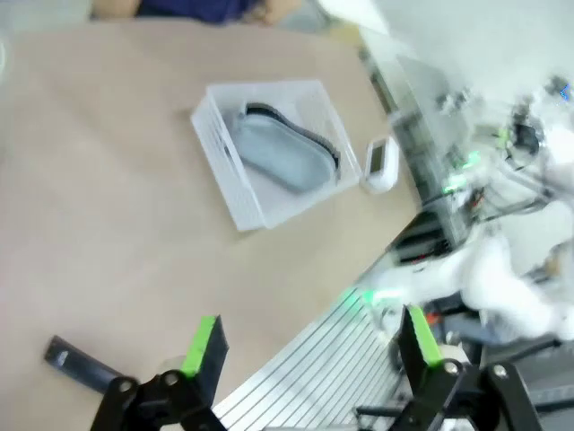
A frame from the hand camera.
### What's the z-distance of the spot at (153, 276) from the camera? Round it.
38 centimetres.

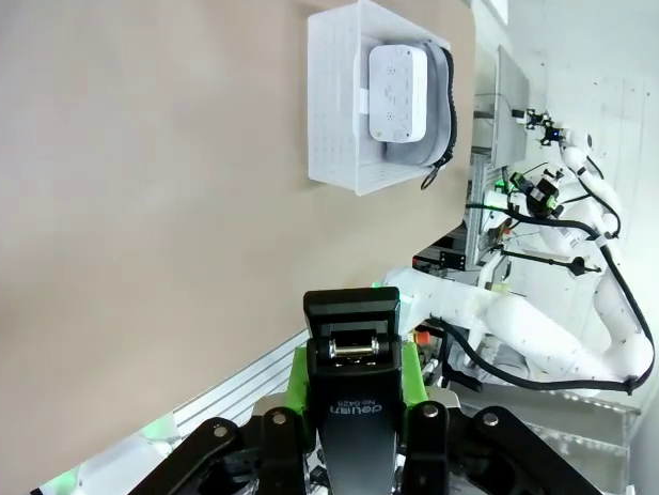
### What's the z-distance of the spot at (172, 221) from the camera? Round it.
31 centimetres.

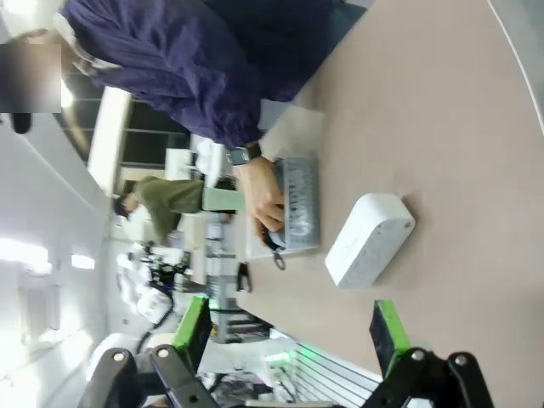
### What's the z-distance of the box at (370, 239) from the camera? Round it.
35 centimetres.

